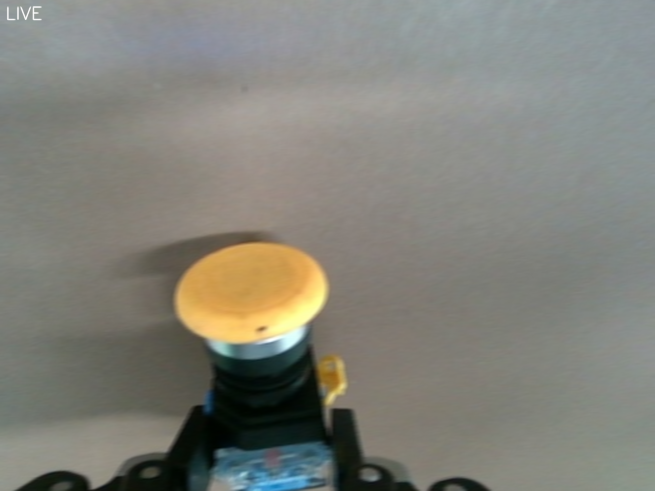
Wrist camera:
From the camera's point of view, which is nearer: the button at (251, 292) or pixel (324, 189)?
The nearer one is the button at (251, 292).

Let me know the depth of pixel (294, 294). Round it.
Roughly 0.12 m from the viewpoint.

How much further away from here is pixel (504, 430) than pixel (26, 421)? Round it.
0.05 m.

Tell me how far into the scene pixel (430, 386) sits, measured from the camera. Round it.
The depth is 0.19 m.

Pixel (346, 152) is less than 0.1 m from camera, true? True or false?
False

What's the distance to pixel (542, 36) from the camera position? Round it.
I'd estimate 0.14 m.

